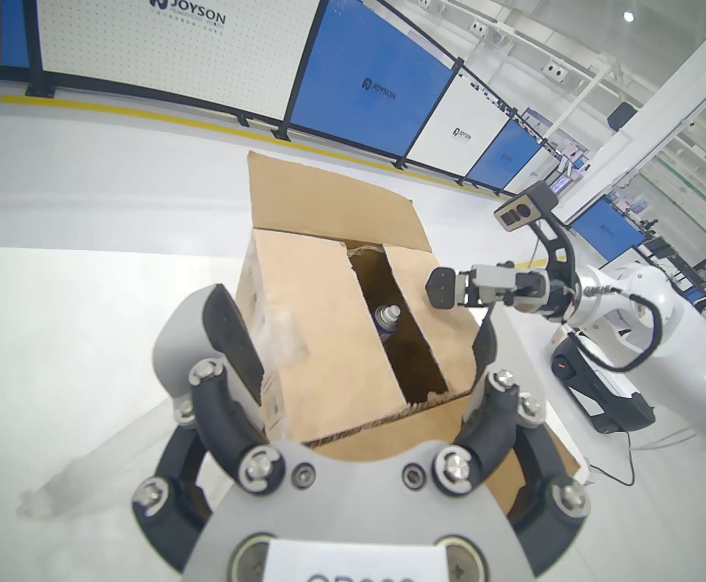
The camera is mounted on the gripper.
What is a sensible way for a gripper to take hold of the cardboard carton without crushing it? Grip opposite sides gently
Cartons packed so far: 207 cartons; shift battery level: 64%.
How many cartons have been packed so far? So far, 207 cartons have been packed.
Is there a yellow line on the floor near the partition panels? Yes, there is
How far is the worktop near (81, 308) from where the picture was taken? 12.0 in
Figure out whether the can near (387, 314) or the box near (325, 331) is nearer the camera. The box
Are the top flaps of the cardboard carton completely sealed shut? No, there is an open gap
